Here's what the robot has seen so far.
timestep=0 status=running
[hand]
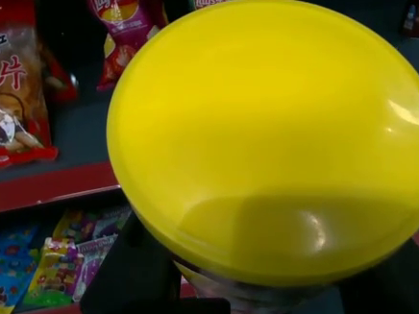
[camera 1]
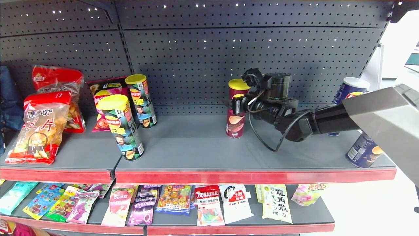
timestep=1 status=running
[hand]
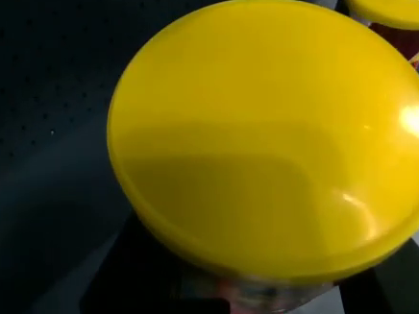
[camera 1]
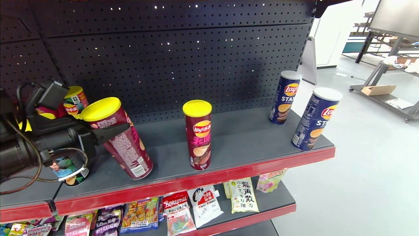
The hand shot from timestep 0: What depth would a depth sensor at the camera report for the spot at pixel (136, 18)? Looks like 491 mm.
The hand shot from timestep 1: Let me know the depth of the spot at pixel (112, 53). Close to 392 mm.
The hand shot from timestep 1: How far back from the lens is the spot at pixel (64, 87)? The spot at pixel (64, 87) sits about 368 mm away.
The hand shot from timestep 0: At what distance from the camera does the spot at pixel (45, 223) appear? Somewhere near 880 mm.
